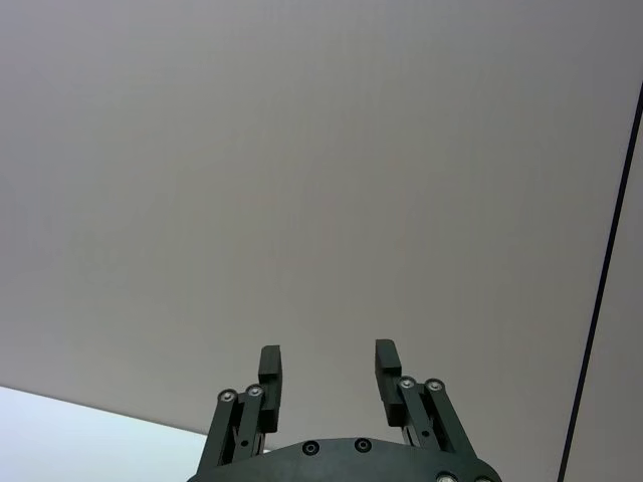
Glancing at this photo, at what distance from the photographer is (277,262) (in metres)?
0.42

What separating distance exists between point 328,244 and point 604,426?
1.031ft

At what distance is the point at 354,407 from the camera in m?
0.42

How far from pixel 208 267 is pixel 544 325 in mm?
346

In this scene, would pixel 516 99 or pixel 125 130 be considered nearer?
pixel 516 99

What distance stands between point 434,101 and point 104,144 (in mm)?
353

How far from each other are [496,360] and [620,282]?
0.13 m

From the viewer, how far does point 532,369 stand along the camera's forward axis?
1.236 ft

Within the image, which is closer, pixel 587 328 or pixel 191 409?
pixel 587 328

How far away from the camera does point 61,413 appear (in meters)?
0.47

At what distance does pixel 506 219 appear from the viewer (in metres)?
0.36

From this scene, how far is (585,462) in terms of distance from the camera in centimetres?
37.9

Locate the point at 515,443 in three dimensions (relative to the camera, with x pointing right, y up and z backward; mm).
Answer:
(192, -203, -391)

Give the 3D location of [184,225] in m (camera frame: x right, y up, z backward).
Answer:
(-0.154, 0.017, -0.436)

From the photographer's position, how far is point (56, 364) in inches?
19.92

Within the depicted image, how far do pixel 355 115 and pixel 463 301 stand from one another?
208 millimetres

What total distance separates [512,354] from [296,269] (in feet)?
0.75

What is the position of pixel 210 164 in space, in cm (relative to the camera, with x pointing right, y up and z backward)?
(-12.0, 8.1, -41.8)

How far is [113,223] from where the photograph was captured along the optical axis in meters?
0.46

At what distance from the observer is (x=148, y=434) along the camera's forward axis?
45.8 centimetres

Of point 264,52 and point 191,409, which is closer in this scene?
point 264,52
